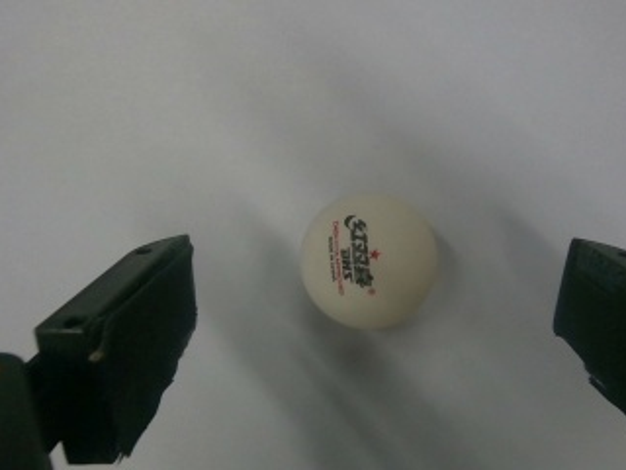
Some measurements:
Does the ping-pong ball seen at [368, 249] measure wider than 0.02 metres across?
Yep
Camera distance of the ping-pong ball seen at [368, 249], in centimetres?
The z-distance from the camera to the ping-pong ball seen at [368, 249] is 10.8 centimetres.
